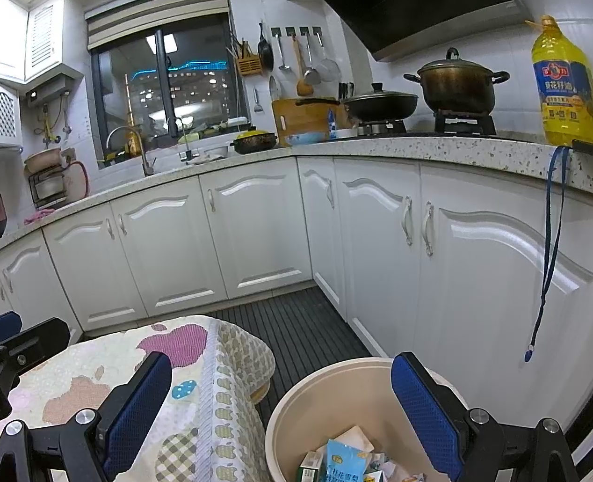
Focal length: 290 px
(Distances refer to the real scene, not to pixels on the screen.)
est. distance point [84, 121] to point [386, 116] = 1.834 m.
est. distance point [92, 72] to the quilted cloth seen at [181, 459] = 2.364 m.
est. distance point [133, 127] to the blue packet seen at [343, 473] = 2.018 m.
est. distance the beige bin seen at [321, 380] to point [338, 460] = 0.147 m.
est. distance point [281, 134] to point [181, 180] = 0.598 m.
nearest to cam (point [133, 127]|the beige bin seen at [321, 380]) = The beige bin seen at [321, 380].
